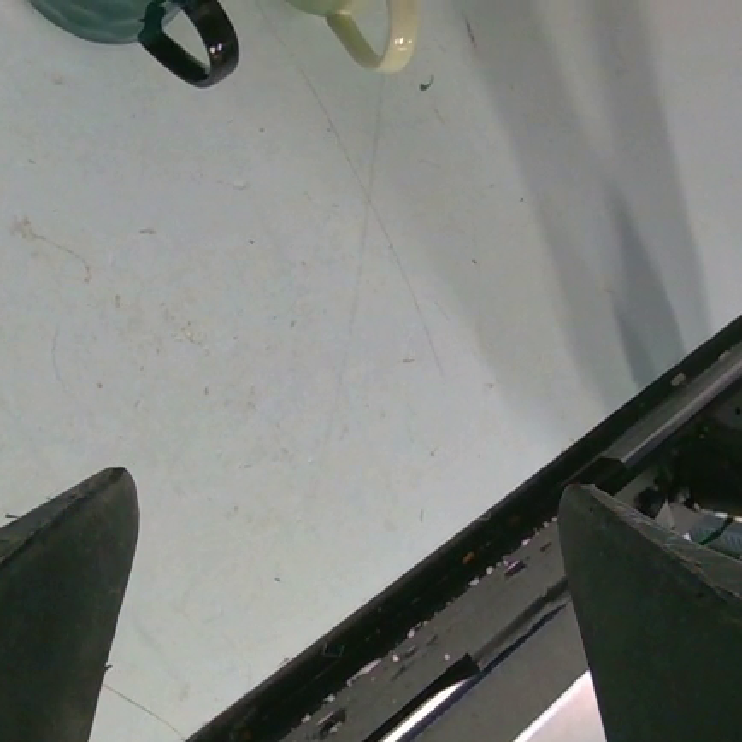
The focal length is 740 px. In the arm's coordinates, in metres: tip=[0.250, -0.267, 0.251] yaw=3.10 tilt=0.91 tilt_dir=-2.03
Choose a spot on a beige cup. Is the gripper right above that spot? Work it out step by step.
Beige cup: at (387, 60)
Where the gripper would land: (123, 419)
Offset right in the image ≈ 0.110 m
Offset up in the image ≈ 0.166 m
Image right, in the arm's axes = (cos(yaw), sin(yaw)) = (cos(3.10), sin(3.10)) = (-0.999, 0.042)
Image up, in the arm's axes = (-sin(yaw), cos(yaw)) = (-0.042, -0.999)
Move = offset right · image right + offset up · image up = 0.110 · (-0.999, 0.042) + 0.166 · (-0.042, -0.999) = (-0.117, -0.161) m
Target = tip + move = (0.250, -0.267) + (-0.117, -0.161) = (0.133, -0.428) m
Length of the move = √((-0.117)² + (-0.161)²) = 0.199 m
Lined up (within 0.02 m)? 0.199 ≥ 0.02, so no
